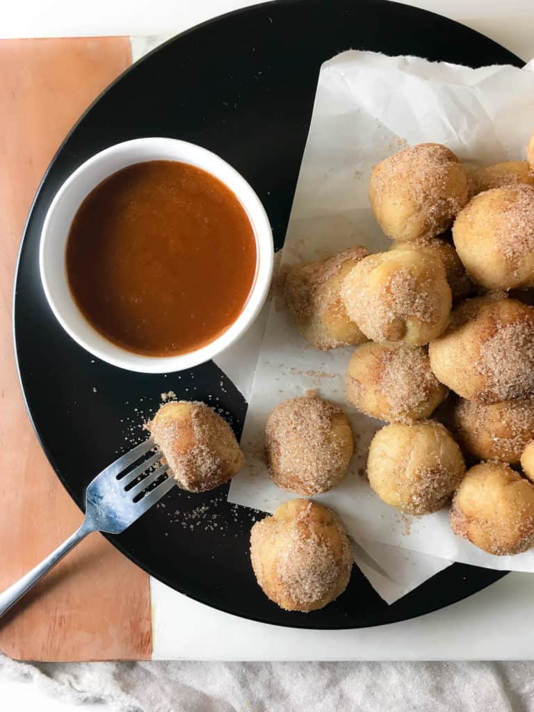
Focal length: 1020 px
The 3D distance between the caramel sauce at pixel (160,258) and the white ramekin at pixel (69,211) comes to 4 cm.
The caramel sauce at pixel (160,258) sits 39 cm from the camera.
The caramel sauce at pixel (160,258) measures 8 cm across.
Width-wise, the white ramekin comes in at 9 cm.
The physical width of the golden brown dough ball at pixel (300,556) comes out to 4 cm.
